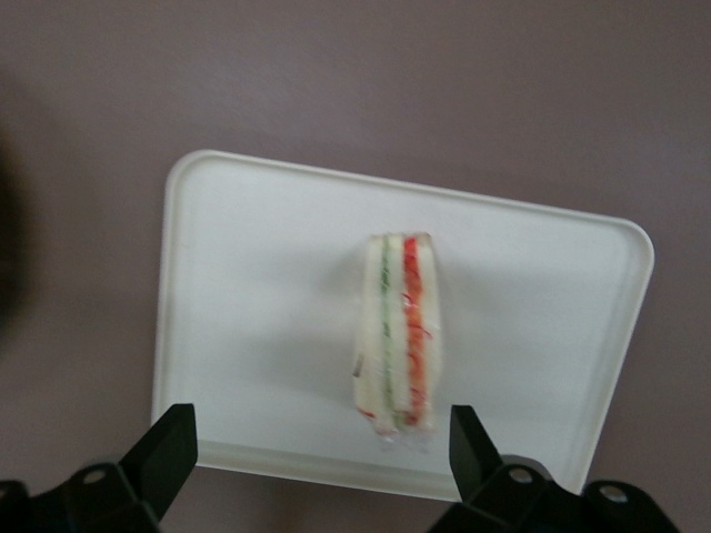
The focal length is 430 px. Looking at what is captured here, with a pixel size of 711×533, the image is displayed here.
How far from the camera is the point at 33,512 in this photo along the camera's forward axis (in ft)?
0.325

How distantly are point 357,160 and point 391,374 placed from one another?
16.7 centimetres

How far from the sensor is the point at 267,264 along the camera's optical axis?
0.346 m

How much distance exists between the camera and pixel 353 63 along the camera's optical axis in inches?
12.44

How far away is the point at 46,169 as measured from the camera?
331 mm

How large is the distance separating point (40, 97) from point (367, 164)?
9.80 inches

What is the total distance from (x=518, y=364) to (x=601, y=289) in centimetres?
9.2

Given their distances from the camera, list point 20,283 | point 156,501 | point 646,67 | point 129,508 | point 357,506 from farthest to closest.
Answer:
point 357,506 → point 20,283 → point 646,67 → point 156,501 → point 129,508

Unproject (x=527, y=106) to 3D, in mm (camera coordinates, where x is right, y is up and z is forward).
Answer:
(127, 125, 322)

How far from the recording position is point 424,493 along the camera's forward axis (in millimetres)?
392

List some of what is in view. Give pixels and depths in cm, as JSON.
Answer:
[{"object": "cream tray", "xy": [257, 279], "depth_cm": 34.9}, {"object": "sandwich", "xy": [400, 339], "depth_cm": 33.2}]

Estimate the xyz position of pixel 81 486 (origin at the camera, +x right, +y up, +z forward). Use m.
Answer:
(-0.064, -0.050, 0.099)

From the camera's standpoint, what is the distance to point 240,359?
0.363m

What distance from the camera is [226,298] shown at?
35.2 centimetres

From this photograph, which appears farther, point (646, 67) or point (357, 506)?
point (357, 506)

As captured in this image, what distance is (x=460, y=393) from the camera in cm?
37.1

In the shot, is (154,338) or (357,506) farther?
(357,506)

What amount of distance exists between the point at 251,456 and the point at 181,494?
0.259 feet
